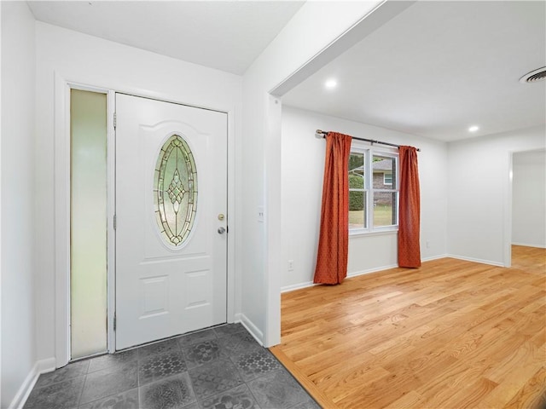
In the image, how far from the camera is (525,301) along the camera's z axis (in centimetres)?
299

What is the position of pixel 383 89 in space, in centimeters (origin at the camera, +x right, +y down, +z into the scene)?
(126, -132, 279)

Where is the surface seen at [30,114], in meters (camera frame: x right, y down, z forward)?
(-1.61, -0.60, 1.63)

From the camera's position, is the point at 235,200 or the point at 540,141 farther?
the point at 540,141

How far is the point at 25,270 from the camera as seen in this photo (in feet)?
5.10

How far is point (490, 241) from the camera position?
4.68 m

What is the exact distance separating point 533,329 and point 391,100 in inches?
110

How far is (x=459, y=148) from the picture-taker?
16.8 feet

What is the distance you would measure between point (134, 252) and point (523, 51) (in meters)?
3.71

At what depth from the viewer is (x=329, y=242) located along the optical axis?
11.5 feet

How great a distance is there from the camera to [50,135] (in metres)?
1.75

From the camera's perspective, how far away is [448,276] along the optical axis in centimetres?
398

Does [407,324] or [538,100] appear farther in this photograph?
[538,100]

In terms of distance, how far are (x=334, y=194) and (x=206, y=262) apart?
80.3 inches

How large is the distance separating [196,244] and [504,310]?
3.43m

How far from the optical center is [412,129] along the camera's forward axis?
14.2ft

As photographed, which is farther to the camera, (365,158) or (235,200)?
(365,158)

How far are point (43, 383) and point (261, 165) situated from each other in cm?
214

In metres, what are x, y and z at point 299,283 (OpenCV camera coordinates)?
(0.37, 1.11, 3.45)

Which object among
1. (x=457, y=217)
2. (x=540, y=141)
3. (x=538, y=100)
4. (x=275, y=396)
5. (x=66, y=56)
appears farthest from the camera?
(x=457, y=217)

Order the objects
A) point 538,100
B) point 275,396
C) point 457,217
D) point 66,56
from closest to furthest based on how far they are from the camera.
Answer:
point 275,396 → point 66,56 → point 538,100 → point 457,217

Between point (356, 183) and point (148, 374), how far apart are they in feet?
11.9

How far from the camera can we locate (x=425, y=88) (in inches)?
109
